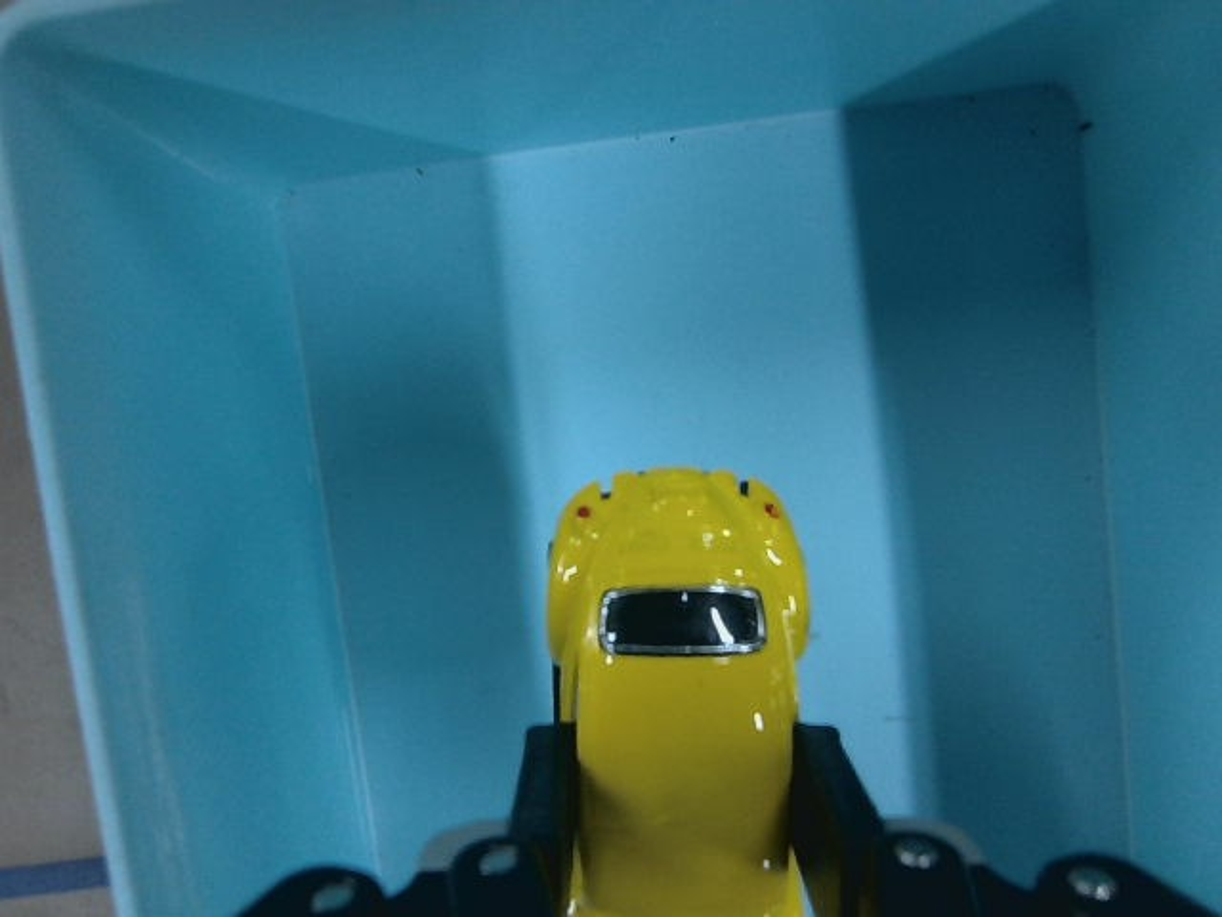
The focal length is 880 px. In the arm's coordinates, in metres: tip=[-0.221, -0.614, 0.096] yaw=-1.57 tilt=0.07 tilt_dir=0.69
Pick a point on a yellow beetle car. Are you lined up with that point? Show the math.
Yellow beetle car: pixel (676, 591)
Where the gripper would land: (682, 784)
Offset right in the image ≈ -0.001 m
Offset up in the image ≈ 0.037 m
Image right, in the arm's axes = (cos(yaw), sin(yaw)) = (cos(-1.57), sin(-1.57)) = (0.001, -1.000)
Image up, in the arm's axes = (-sin(yaw), cos(yaw)) = (1.000, 0.001)
Move = offset right * image right + offset up * image up = -0.001 * (0.001, -1.000) + 0.037 * (1.000, 0.001) = (0.037, 0.001) m
Goal = tip + move = (-0.221, -0.614) + (0.037, 0.001) = (-0.184, -0.613) m
Length of the move = sqrt(0.037^2 + 0.001^2) = 0.037 m
Lined up (within 0.02 m)? 0.037 >= 0.02, so no
